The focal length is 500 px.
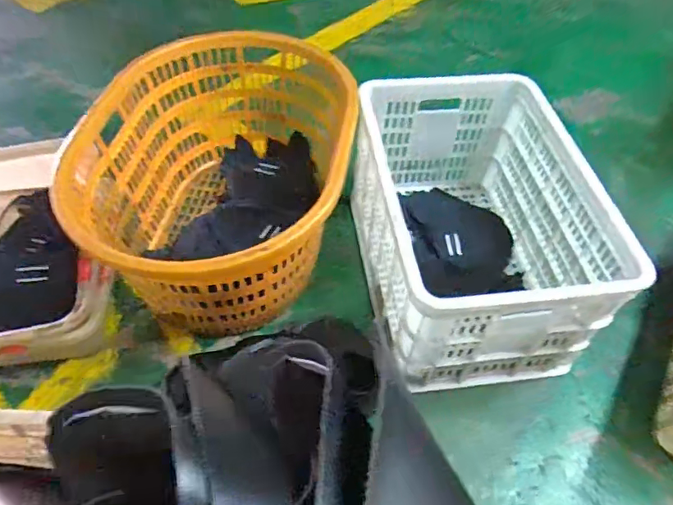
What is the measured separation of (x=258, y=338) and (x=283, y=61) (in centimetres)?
61.0

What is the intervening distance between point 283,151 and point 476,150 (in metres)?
0.451

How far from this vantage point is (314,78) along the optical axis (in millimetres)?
1116

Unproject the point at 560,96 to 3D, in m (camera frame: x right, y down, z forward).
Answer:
(0.769, -0.537, 1.733)

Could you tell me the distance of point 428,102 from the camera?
104.8cm

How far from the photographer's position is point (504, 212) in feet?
3.701

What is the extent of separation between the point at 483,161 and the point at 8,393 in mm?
1060

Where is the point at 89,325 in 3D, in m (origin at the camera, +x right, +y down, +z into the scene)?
(-0.416, 0.123, 0.851)

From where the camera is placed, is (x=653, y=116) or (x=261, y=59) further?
(x=653, y=116)

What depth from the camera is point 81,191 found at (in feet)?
2.780

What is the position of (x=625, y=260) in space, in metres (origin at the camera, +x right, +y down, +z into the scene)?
(0.433, 0.012, 0.754)

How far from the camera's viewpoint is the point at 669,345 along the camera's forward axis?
0.980 m

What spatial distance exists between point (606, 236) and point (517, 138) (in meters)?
0.324

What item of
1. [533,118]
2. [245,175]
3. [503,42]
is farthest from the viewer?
[503,42]

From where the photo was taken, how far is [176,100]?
110.2cm

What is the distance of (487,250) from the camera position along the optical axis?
1.050 meters

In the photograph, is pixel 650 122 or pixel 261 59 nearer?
pixel 261 59

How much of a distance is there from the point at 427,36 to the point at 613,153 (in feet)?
2.391

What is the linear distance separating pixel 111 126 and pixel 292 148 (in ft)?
1.353

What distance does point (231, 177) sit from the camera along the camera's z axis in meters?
1.221

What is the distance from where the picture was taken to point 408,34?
1.705 m

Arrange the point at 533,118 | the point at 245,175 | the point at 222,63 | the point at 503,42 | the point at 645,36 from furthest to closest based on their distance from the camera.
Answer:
the point at 503,42
the point at 645,36
the point at 245,175
the point at 222,63
the point at 533,118
